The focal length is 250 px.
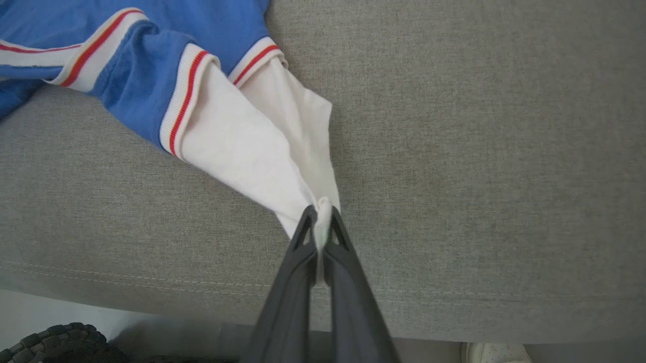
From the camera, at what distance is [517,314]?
171mm

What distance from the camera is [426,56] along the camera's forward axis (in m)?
0.19

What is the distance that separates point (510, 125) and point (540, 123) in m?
0.02

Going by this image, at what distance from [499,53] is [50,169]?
1.270ft

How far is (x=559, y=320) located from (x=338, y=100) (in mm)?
231

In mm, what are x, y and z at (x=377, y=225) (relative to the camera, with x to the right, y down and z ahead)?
(40, 18, 179)

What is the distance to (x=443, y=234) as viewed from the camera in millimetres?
176

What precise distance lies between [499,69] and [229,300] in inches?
10.57

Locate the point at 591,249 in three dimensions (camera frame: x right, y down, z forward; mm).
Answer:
(193, 36, 165)

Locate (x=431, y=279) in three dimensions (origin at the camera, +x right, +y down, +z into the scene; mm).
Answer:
(78, 57, 175)

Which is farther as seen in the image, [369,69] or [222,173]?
[369,69]

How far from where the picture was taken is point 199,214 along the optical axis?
0.20 meters

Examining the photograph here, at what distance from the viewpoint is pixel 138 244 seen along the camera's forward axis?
198mm

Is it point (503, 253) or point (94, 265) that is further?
point (94, 265)

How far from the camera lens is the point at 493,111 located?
0.18 meters

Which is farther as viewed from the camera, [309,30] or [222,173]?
[309,30]

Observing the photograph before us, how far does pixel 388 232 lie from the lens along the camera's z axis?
7.00 inches

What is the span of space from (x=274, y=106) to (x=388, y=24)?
0.12m

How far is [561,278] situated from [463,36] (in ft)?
0.64

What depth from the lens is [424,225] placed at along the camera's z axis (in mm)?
177

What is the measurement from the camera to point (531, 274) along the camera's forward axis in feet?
0.55
